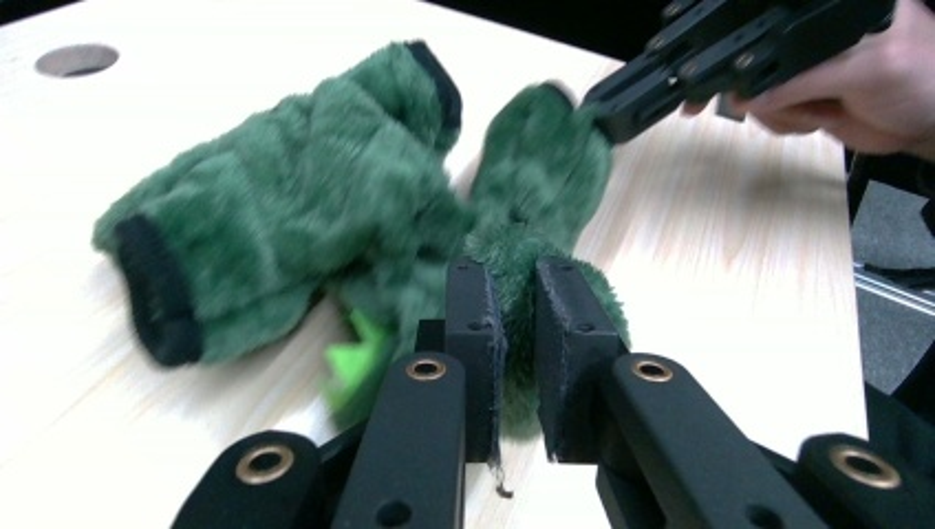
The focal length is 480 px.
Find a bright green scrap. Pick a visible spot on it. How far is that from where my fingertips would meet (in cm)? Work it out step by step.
Where the fingertips would meet: pixel (508, 296), depth: about 11.4 cm
Bright green scrap: pixel (358, 366), depth: about 18.0 cm
Ahead = object depth - fingertip depth = 18.0 - 11.4 = 6.6 cm
Right of the fingertips: about -5.1 cm
Down from the fingertips: about 3.1 cm
Straight-line distance = sqrt(ahead^2 + right^2 + down^2) = sqrt(6.6^2 + (-5.1)^2 + 3.1^2) = 8.9 cm
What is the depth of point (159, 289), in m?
0.15
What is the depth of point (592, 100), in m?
0.24
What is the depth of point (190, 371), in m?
0.19
